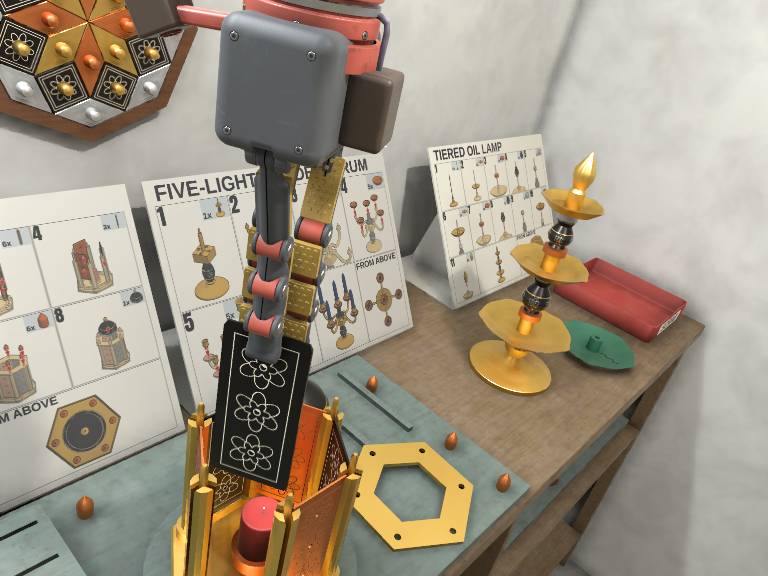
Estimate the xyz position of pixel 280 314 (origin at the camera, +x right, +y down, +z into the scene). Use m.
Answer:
(-0.060, 0.015, 0.350)

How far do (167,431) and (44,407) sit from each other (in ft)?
0.465

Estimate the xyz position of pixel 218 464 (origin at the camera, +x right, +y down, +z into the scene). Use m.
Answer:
(-0.119, 0.127, 0.433)

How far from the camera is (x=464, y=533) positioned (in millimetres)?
674

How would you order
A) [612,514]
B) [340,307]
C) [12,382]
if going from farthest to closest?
[612,514]
[340,307]
[12,382]

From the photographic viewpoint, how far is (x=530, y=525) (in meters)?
1.117

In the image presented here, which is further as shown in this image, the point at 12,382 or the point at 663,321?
the point at 663,321

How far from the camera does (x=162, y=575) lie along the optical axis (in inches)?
21.04

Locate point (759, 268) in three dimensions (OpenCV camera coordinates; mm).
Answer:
(762, -40, 1225)

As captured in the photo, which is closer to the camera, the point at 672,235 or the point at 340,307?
the point at 340,307

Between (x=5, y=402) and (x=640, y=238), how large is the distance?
1.251m

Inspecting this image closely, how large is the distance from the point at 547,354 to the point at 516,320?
12.4cm

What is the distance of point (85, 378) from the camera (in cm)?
65.4

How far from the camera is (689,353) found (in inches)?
53.50

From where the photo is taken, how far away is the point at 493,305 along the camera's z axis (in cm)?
100.3

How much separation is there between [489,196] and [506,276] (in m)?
0.171

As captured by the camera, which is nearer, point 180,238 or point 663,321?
point 180,238

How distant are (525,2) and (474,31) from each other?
16.0 cm

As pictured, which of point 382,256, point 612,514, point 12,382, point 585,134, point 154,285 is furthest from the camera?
point 612,514

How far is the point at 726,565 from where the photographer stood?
1419mm

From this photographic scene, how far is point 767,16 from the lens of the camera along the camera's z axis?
1.117 meters

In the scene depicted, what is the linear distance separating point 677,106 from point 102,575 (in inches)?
50.66

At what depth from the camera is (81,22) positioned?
0.609 metres
